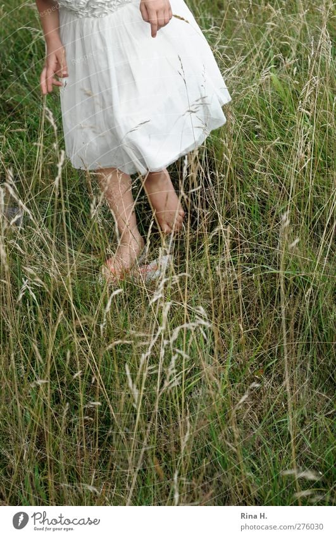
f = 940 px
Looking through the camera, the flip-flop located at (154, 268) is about 2.55 m away.
